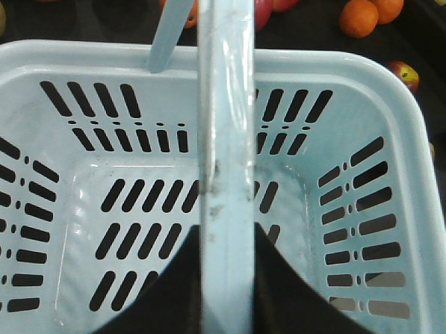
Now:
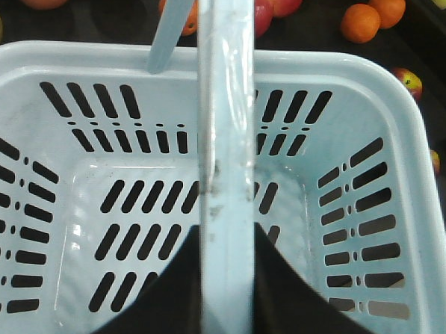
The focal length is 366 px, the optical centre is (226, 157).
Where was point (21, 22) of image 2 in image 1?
[23, 13]
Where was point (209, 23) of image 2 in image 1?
moved
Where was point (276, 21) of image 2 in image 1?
[275, 15]
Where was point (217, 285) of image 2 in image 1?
moved
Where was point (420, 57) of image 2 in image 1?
[418, 52]
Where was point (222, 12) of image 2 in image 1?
moved
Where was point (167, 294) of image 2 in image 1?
on the gripper
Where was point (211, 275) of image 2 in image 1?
moved
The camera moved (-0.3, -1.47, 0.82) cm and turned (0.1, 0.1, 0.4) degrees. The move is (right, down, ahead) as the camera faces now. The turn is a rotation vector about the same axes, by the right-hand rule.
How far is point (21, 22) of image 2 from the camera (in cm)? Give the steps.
In image 1: (23, 13)
Lens distortion: small
With the camera's turn undone = (23, 13) rotated by (-0.1, -0.1, -0.4) degrees = (21, 15)
Disparity in y = 15 − 22 = -7 px, too small to triangulate
Depth ≈ 60.5 cm
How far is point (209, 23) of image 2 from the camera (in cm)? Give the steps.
In image 1: it moved, so can't triangulate
Depth ≈ 10.3 cm
